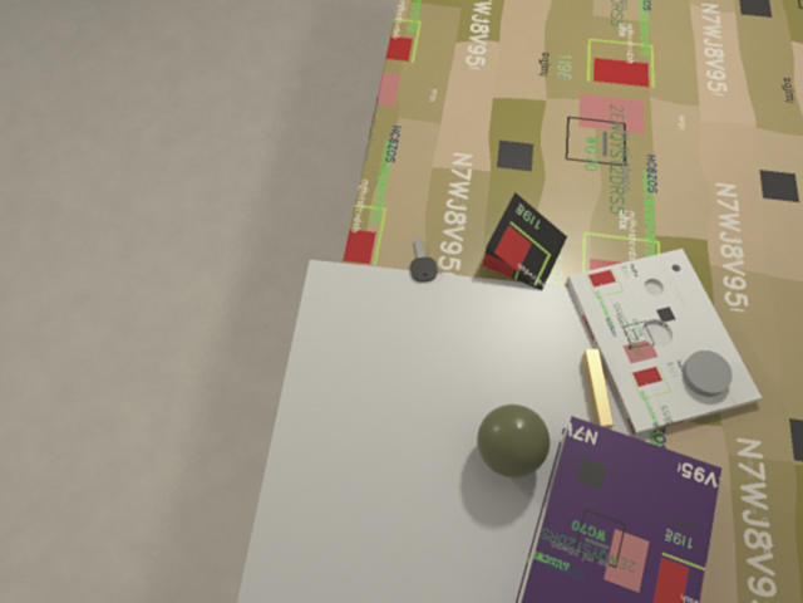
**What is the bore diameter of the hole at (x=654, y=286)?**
about 1.8 cm

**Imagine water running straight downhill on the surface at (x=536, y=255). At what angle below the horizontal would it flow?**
about 30°

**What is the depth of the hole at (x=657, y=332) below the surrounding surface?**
about 0.5 cm

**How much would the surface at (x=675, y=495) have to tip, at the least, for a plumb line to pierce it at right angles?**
about 0°

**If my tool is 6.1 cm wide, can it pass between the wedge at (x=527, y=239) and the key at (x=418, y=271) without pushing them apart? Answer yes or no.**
no

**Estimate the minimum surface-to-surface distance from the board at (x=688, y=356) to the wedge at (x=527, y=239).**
about 1.6 cm

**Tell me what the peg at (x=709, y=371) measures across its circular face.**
about 3.8 cm

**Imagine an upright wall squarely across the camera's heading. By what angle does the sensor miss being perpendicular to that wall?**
about 28°

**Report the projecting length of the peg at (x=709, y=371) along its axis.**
about 1.0 cm

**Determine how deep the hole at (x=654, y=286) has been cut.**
about 0.5 cm

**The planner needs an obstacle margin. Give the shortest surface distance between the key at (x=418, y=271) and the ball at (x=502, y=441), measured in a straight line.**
about 14.4 cm

